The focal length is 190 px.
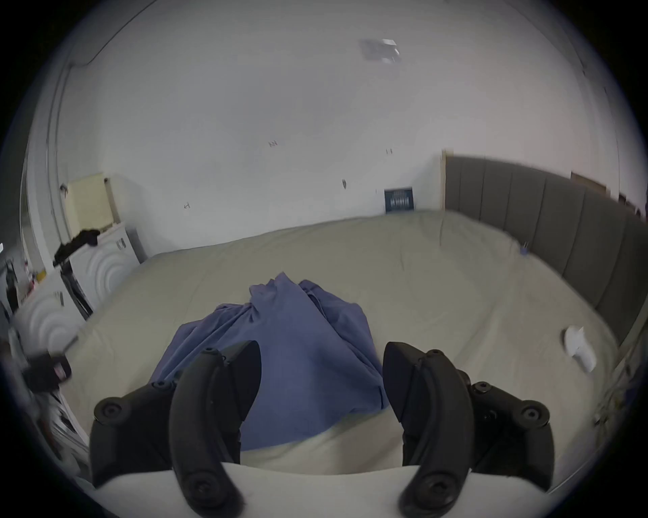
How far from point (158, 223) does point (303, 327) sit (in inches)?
55.68

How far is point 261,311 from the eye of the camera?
32.7cm

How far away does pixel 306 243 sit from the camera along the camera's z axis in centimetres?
78.2

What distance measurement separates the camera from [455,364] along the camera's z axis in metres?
0.247

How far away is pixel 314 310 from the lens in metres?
0.330

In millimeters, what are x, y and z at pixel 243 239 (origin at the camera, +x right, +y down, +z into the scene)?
(-445, -107, 991)

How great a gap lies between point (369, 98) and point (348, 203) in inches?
24.02

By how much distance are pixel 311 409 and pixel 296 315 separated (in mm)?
164

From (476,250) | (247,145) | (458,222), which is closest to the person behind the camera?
(476,250)

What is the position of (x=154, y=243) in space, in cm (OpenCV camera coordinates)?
(-130.1, -11.9, 109.3)

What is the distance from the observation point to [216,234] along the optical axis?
108.4 centimetres

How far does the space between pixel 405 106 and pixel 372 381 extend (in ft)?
3.960

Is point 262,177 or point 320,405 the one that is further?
point 262,177

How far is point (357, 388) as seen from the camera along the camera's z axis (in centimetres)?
19.2

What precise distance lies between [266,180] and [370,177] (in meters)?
0.569

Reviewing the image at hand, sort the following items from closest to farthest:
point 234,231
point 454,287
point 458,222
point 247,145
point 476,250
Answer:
1. point 454,287
2. point 476,250
3. point 458,222
4. point 247,145
5. point 234,231

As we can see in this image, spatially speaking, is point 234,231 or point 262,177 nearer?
point 262,177

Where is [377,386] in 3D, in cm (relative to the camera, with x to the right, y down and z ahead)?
(6.1, 14.7, 18.5)

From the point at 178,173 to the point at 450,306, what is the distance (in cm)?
144.5

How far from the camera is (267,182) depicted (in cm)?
96.5

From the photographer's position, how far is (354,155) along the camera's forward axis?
3.016ft

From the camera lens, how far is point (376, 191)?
1.011 meters

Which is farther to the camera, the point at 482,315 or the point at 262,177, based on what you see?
the point at 262,177
